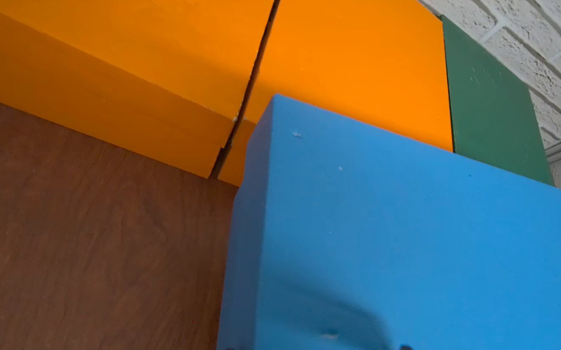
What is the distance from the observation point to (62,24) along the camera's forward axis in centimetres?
20.5

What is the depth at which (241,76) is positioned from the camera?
24.1 centimetres

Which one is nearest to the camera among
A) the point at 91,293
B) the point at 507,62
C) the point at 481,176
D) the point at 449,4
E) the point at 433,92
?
the point at 481,176

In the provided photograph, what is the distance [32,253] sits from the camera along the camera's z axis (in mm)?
252

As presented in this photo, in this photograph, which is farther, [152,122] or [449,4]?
[449,4]

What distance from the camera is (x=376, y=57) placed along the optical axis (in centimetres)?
32.6

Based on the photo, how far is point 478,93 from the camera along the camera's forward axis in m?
0.427

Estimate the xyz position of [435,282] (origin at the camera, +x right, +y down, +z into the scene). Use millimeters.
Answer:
(66, 43, 111)

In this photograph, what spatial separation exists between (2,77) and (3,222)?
104mm

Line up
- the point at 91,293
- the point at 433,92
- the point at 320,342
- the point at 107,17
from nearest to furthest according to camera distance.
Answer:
the point at 320,342 < the point at 107,17 < the point at 91,293 < the point at 433,92

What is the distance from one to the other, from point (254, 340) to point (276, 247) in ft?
0.093

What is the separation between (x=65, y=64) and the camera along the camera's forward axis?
221mm

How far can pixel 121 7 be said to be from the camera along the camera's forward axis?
22.3 cm

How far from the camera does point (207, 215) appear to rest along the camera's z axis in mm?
309

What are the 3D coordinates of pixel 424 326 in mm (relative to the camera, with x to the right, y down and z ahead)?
(57, 57, 103)

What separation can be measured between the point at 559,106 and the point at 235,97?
0.754m

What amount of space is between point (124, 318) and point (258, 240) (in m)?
0.211

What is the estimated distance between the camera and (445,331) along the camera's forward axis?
10.4cm

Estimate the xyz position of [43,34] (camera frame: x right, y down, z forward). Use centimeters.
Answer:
(-13.9, -7.8, 20.0)

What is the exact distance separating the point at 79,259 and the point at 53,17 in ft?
0.554

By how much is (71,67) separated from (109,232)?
0.128m

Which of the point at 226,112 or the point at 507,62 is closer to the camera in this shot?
the point at 226,112

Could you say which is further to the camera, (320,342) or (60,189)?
(60,189)
